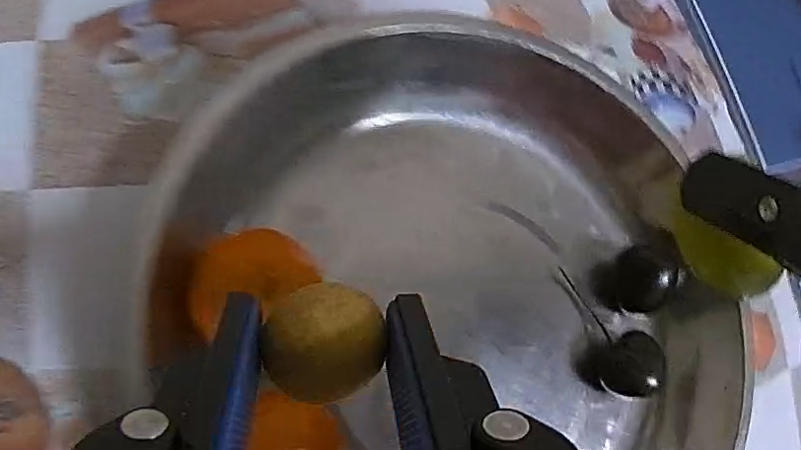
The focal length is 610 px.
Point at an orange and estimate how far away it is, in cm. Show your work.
Location: (264, 263)
Opposite edges: (189, 310), (296, 243)
Size in pixels = sqrt((296 - 189)**2 + (310 - 243)**2) = 126 px
Real size ~ 3.7 cm
Depth = focal length * real size / size in pixels = 610 * 3.7 / 126 = 17.9 cm
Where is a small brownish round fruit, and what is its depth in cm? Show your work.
Location: (325, 339)
Opposite edges: (270, 376), (377, 305)
Size in pixels = sqrt((377 - 270)**2 + (376 - 305)**2) = 128 px
Real size ~ 2.5 cm
Depth = focal length * real size / size in pixels = 610 * 2.5 / 128 = 11.9 cm
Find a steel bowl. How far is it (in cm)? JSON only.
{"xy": [451, 161], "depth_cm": 23.2}
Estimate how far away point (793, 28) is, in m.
0.36
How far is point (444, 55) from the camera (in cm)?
22.6
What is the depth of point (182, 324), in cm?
17.1
